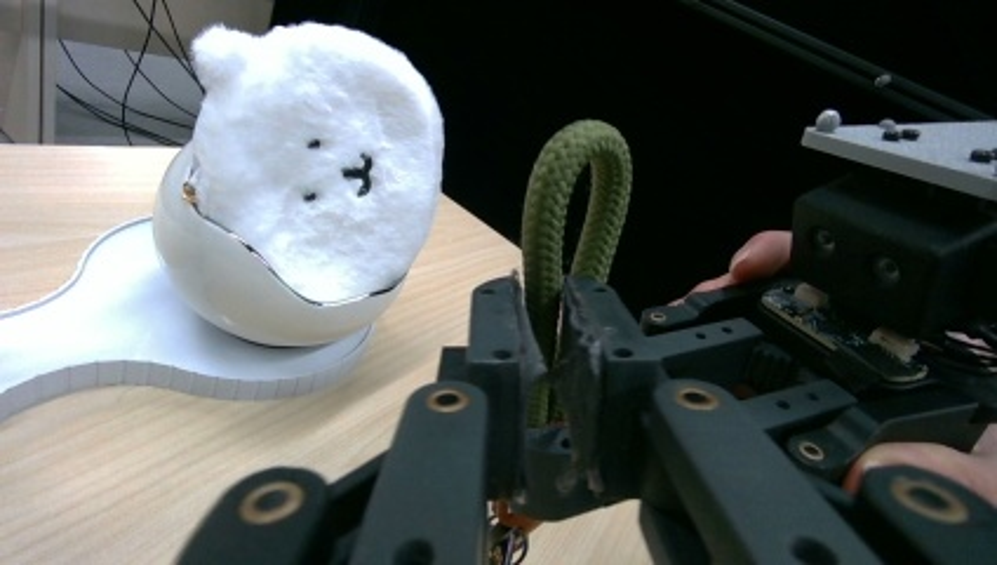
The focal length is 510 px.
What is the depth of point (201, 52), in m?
0.216
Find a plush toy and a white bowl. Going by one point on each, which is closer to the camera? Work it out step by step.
Plush toy: pixel (316, 144), depth ≈ 25.9 cm
White bowl: pixel (226, 281), depth ≈ 23.5 cm
Depths: 23.5 < 25.9
Closer to the camera: white bowl
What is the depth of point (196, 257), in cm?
23.3
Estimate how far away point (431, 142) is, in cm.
28.6
